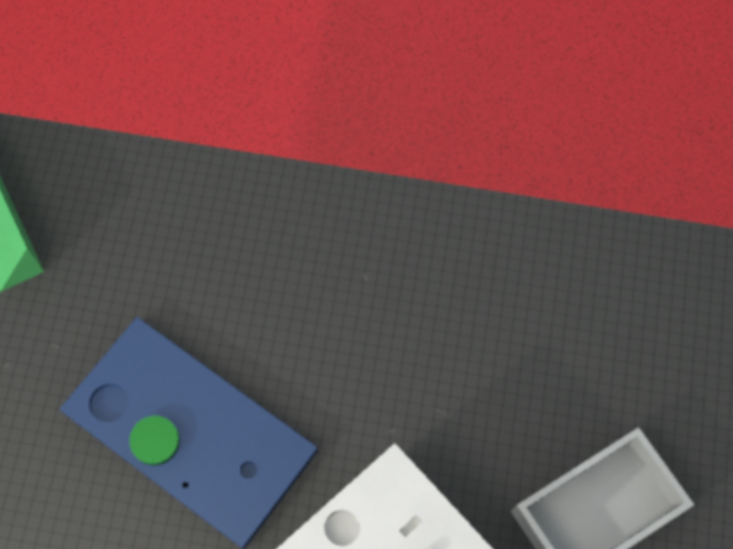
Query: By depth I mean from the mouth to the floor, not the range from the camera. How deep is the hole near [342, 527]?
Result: 1.1 centimetres.
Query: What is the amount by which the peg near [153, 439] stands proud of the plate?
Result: 0.8 centimetres.
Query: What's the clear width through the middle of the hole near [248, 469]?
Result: 1.3 centimetres.
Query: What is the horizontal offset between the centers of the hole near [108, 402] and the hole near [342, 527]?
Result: 19.4 centimetres.
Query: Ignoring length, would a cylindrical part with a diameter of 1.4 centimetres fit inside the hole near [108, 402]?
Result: Yes.
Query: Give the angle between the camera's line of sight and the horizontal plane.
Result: 69 deg.
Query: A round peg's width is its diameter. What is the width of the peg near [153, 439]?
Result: 3.4 centimetres.
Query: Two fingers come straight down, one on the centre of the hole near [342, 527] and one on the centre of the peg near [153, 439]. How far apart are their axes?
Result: 14.9 centimetres.
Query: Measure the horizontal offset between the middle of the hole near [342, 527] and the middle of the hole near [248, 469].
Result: 8.2 centimetres.
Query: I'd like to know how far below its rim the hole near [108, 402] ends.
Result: 0.6 centimetres.
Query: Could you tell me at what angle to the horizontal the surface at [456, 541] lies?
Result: 0 deg.
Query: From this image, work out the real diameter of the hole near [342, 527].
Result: 2.4 centimetres.
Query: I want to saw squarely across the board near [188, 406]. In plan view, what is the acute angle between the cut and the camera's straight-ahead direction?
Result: 36 deg.
